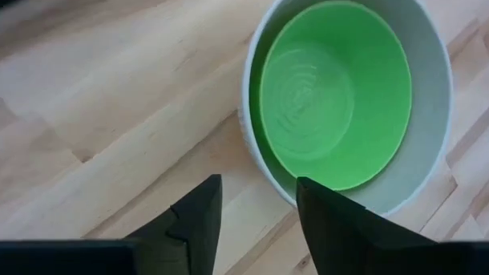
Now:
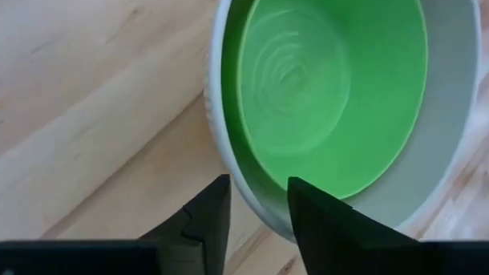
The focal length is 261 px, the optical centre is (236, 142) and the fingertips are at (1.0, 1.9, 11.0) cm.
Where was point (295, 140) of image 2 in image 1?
[309, 148]
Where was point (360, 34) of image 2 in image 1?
[361, 65]
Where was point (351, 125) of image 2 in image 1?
[357, 136]
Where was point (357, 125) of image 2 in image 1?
[362, 136]
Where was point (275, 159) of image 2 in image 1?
[294, 162]
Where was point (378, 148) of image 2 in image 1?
[378, 154]
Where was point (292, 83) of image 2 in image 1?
[306, 103]
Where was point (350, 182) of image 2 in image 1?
[354, 177]
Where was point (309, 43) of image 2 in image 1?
[319, 73]
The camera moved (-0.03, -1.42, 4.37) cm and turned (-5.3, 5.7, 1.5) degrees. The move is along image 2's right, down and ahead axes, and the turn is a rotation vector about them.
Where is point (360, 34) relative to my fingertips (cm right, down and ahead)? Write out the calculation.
Match in image 1: (361, 65)
Lens distortion: small
With the camera's turn undone = (361, 65) rotated by (5.3, -5.7, -1.5) degrees = (332, 39)
Parallax in x = 332 - 360 = -28 px
Pixels from centre = 332 - 236 = 96 px
Depth = (focal length * move right - pixels from centre * move ahead) / parallax = (261 * (-0.03) - 96 * 4.37) / (-28) = (-7.83 - 419.52) / (-28) = -427.35 / (-28) = 15.3 cm
Right of the camera = (x - centre x) * depth / focal length = (360 - 236) * 15.3 / 261 = 7.3 cm
Down from the camera = (y - centre y) * depth / focal length = (34 - 142) * 15.3 / 261 = -6.3 cm
Offset = (right, down, depth) - fingertips = (7.3, -6.3, 15.3) - (1.0, 1.9, 11.0) = (6.3, -8.2, 4.3) cm
Would closing now pinch that exact spot? no
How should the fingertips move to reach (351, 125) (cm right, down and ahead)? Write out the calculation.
Match in image 1: (357, 136)
Lens distortion: small
With the camera's turn undone = (357, 136) rotated by (5.3, -5.7, -1.5) degrees = (327, 110)
Parallax in x = 327 - 351 = -24 px
Pixels from centre = 327 - 236 = 91 px
Depth = (focal length * move right - pixels from centre * move ahead) / parallax = (261 * (-0.03) - 91 * 4.37) / (-24) = (-7.83 - 397.67) / (-24) = -405.5 / (-24) = 16.9 cm
Right of the camera = (x - centre x) * depth / focal length = (351 - 236) * 16.9 / 261 = 7.4 cm
Down from the camera = (y - centre y) * depth / focal length = (125 - 142) * 16.9 / 261 = -1.1 cm
Offset = (right, down, depth) - fingertips = (7.4, -1.1, 16.9) - (1.0, 1.9, 11.0) = (6.4, -3.0, 5.9) cm
Would closing now pinch that exact spot? no
